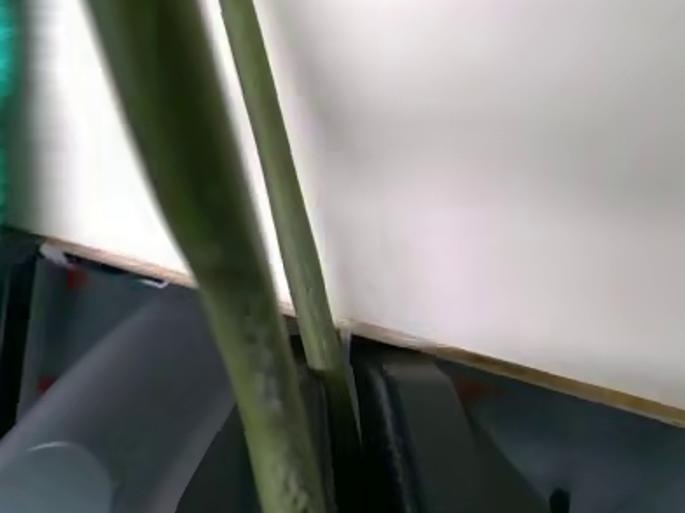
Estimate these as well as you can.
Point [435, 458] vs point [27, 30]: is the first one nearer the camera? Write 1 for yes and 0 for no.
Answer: 1
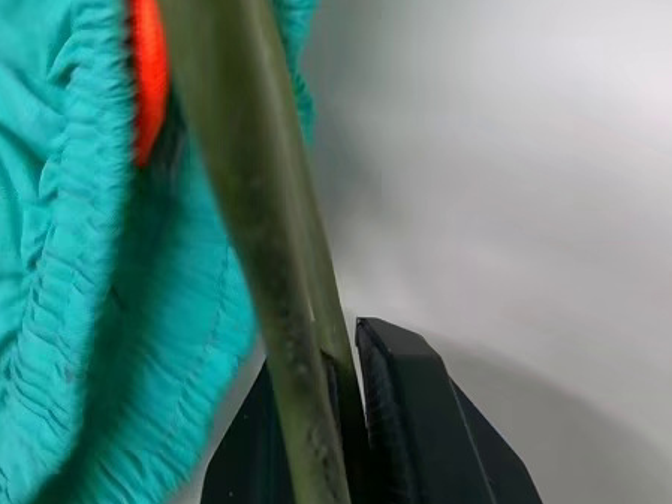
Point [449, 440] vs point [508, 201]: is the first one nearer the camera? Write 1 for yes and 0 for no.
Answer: 1
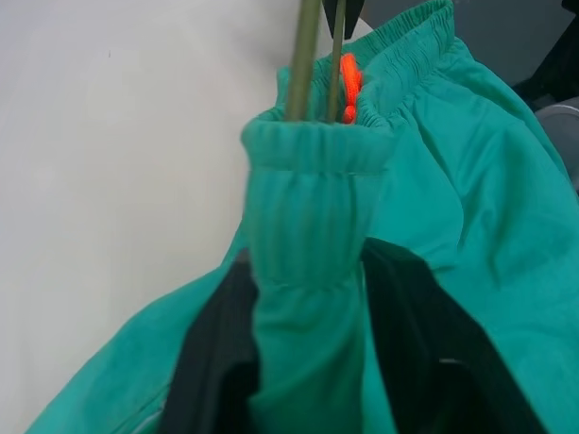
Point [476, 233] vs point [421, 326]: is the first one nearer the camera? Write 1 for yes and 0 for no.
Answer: 0
